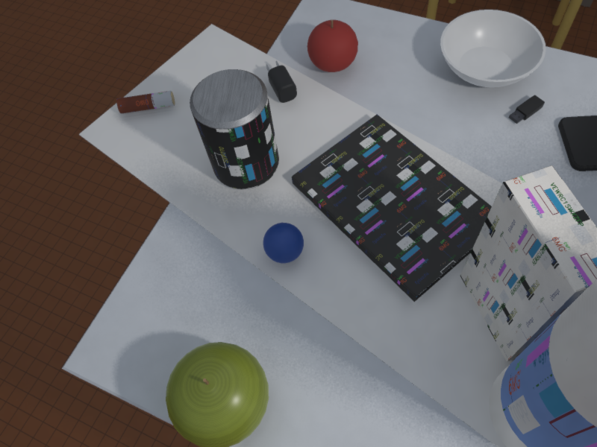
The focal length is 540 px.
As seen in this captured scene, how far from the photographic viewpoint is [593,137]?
57.4 centimetres

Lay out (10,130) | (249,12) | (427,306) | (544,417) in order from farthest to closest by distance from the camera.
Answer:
(249,12) > (10,130) > (427,306) > (544,417)

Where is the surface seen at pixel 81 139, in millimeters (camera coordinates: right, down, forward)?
(-742, -287, 1843)

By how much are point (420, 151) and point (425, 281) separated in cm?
15.0

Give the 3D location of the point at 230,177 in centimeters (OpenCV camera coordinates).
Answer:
(-7.0, -4.8, 56.1)

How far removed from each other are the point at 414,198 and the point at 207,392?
0.278 metres

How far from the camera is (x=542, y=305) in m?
0.376

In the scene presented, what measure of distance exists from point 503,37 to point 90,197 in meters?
1.414

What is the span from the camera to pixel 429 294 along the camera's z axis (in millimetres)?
509

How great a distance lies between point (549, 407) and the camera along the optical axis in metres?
0.333

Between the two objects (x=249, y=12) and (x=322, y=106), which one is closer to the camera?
(x=322, y=106)

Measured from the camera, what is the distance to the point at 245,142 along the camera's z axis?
0.512m

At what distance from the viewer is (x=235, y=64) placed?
2.220 feet

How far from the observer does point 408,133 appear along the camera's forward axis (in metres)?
0.603

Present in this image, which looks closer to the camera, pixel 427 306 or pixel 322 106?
pixel 427 306

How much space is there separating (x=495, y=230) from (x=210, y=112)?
0.268 meters

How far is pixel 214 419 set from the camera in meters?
0.402
